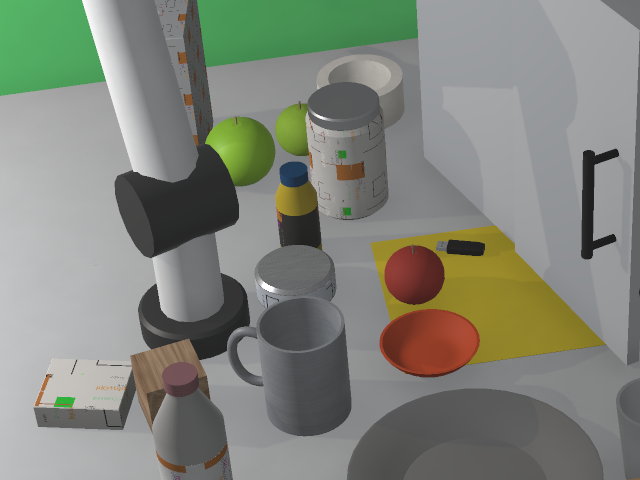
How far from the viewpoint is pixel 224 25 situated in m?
2.217

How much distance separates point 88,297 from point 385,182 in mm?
354

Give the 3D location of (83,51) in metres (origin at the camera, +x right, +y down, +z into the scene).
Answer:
(-0.299, -0.238, 2.211)

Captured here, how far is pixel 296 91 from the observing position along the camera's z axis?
2186 mm

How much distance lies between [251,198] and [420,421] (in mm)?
441

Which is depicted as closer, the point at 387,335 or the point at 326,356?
the point at 326,356

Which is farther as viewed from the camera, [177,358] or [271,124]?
[271,124]

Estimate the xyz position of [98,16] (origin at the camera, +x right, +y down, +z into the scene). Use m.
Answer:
(-0.208, -0.210, 1.644)

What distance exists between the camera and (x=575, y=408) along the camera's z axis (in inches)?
66.50

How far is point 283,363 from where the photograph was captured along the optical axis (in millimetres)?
1636

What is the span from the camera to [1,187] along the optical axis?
2.067 meters

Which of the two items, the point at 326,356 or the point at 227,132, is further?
the point at 227,132

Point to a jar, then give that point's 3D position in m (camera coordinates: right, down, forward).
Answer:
(347, 150), at (0.030, -0.097, 1.898)

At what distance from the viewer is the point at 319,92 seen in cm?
192.6

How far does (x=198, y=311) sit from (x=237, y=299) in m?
0.050

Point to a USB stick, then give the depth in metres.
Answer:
(461, 247), 1.889 metres

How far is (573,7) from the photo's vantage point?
1.593 metres

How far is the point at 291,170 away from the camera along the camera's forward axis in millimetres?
1853

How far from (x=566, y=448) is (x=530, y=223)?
29.2cm
